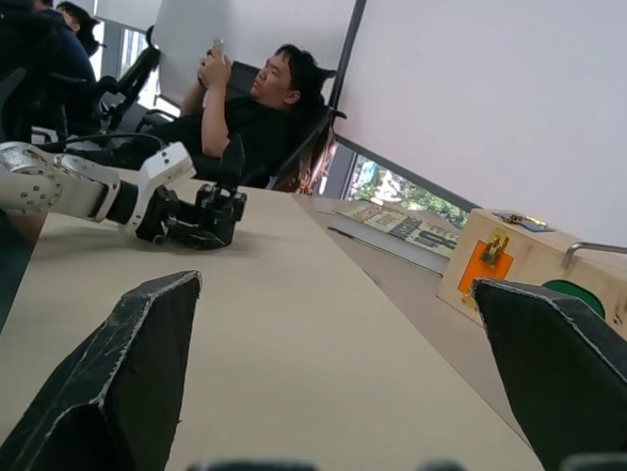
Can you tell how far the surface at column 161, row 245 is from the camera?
~19.5 inches
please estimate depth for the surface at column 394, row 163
~53.4 inches
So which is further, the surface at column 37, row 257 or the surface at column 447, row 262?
the surface at column 447, row 262
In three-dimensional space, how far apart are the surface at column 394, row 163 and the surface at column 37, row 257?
~44.1 inches
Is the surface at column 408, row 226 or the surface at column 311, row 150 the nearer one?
the surface at column 408, row 226
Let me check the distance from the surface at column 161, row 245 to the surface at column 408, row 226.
~16.9 inches
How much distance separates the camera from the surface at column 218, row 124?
~51.5 inches
